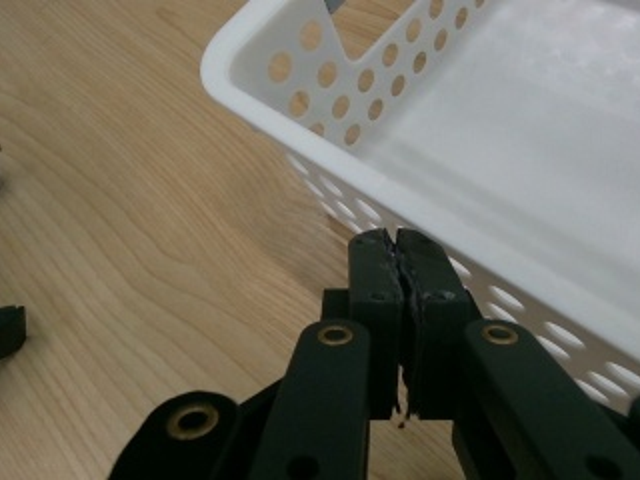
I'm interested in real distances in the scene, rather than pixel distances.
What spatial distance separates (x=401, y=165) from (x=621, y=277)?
0.09 meters

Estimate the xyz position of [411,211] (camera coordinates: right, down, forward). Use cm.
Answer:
(1.5, -0.5, 7.2)

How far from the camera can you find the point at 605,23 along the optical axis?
17.4cm

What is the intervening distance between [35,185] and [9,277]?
5.2cm

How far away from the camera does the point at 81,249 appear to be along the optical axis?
0.684 ft

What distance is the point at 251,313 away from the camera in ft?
0.55

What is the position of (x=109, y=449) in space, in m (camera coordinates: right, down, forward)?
(-0.076, 0.075, 0.163)

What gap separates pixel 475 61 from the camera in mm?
186

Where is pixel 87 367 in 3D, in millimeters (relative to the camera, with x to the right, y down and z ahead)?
(-92, 51, 180)

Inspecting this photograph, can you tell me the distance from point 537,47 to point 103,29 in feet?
0.84

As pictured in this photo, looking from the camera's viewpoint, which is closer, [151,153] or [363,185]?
[363,185]

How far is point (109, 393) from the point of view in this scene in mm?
172

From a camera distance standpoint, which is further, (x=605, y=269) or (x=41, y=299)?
(x=41, y=299)

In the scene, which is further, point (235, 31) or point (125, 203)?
point (125, 203)

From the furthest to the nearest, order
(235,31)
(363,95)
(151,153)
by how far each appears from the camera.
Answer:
(151,153) > (363,95) > (235,31)

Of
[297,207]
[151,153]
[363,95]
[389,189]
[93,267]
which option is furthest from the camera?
[151,153]

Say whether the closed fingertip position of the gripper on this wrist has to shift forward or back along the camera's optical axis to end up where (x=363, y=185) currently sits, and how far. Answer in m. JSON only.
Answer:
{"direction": "back", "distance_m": 0.032}

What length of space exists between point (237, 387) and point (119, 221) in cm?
10.2

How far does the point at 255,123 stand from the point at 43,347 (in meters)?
0.15

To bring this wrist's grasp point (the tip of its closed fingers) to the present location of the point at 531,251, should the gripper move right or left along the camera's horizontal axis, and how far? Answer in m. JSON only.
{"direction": "right", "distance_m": 0.055}

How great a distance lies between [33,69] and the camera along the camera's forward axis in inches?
11.32

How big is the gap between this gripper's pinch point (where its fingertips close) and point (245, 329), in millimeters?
76

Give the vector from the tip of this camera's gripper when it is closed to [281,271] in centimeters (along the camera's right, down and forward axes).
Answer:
(-3.3, 0.6, 6.0)

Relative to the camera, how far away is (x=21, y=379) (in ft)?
0.62

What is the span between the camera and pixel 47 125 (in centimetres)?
25.8

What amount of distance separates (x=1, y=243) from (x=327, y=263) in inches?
6.74

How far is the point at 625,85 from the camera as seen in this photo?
0.16 m
